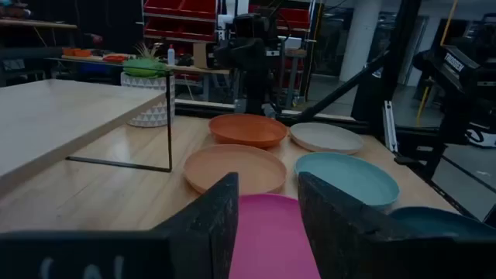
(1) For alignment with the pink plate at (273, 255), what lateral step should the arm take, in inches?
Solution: Right by 0.6 inches.
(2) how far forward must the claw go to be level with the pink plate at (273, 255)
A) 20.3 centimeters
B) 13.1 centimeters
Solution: B
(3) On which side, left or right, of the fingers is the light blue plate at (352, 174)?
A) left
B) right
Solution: B
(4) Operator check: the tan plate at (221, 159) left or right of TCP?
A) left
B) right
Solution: A
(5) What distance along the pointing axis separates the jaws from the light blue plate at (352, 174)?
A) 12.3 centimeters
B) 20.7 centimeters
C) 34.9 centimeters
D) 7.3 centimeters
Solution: C
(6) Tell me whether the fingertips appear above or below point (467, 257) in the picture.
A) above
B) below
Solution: A
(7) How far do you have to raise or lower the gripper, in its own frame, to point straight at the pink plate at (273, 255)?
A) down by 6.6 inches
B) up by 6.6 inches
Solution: A
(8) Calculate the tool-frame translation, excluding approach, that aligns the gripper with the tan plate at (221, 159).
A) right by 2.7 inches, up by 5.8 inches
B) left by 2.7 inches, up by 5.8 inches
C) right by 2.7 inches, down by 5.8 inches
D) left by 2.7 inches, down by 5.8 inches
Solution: D
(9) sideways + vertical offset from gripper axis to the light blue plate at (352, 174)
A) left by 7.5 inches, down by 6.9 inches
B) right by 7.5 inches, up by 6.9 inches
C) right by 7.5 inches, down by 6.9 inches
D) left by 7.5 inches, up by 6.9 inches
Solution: C
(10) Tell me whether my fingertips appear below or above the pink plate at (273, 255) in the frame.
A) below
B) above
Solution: B
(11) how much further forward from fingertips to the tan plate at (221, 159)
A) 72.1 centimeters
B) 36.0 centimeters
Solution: B
